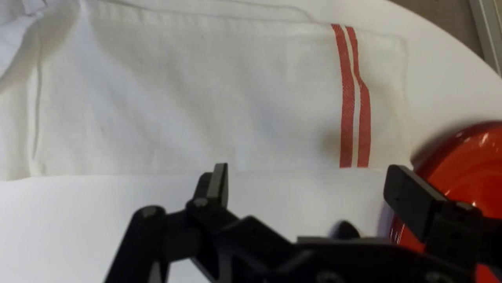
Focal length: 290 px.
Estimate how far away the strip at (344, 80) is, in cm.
26.7
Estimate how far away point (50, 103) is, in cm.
21.7
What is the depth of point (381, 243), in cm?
9.8
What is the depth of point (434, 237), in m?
0.091
